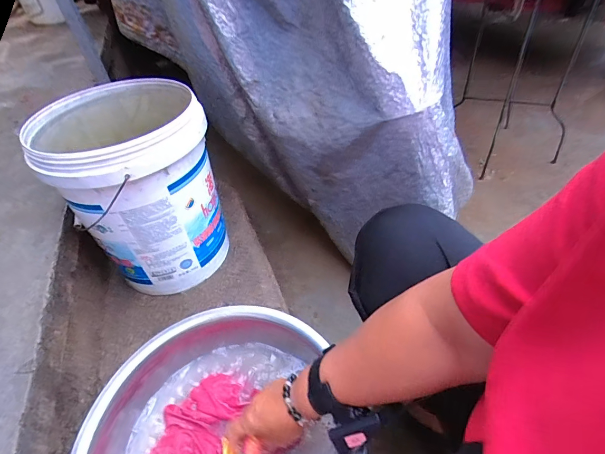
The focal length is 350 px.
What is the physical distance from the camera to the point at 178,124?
0.58 metres

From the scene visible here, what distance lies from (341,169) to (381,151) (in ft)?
0.41

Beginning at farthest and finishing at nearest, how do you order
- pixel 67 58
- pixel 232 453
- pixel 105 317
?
pixel 67 58 → pixel 105 317 → pixel 232 453

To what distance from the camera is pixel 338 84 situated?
2.133 feet

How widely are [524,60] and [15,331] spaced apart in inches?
76.32

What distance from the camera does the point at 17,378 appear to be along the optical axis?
0.44m

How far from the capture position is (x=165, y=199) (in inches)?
24.50

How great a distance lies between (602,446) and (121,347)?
750mm

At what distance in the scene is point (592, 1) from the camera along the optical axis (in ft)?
4.89

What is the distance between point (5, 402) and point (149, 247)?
0.32 meters

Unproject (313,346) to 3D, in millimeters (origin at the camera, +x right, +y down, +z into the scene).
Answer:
(18, 188, 556)

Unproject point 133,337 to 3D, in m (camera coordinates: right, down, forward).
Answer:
(-0.344, 0.224, 0.717)

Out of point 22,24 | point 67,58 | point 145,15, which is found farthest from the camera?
point 22,24

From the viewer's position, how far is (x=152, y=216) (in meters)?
0.63

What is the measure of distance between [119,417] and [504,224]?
1.13 meters

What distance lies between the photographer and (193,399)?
575mm

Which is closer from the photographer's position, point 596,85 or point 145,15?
point 145,15

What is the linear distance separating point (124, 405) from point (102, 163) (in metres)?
0.43

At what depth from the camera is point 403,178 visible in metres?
0.65

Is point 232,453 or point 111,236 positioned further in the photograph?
point 111,236

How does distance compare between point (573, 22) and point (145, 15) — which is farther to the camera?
point (573, 22)

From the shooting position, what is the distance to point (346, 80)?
2.070 ft

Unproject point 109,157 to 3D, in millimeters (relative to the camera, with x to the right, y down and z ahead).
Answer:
(-288, -104, 523)
